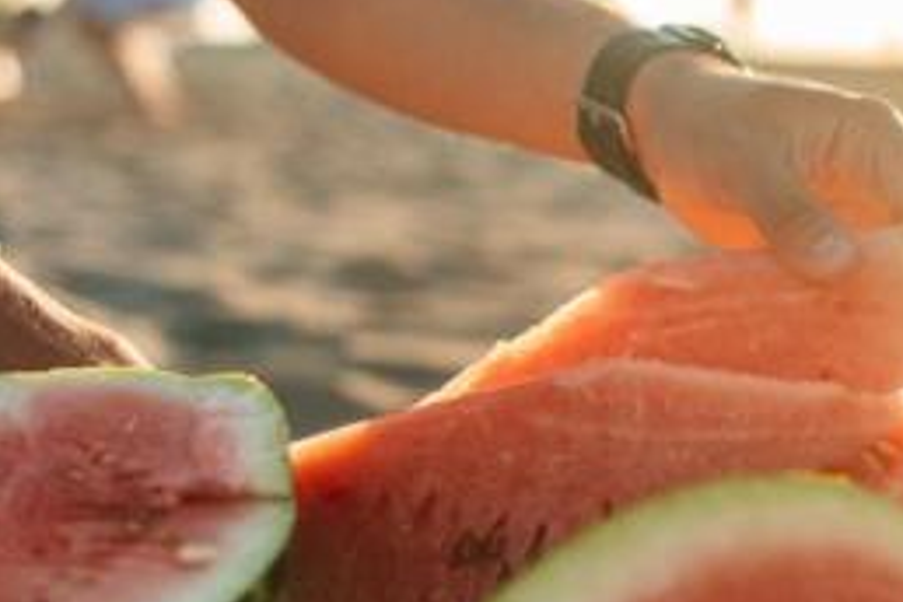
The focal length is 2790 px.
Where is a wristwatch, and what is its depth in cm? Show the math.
Pixel: (621, 82)
Opposite edges: (593, 159), (673, 26)
Apparent size = √((673 − 593)² + (159 − 26)²) = 155 px
True size ≈ 5.9 cm
Depth = focal length × true size ÷ apparent size = 2790 × 5.9 ÷ 155 = 106.2 cm
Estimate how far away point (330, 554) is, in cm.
83.2
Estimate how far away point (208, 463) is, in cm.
76.9
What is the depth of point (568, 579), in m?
0.719
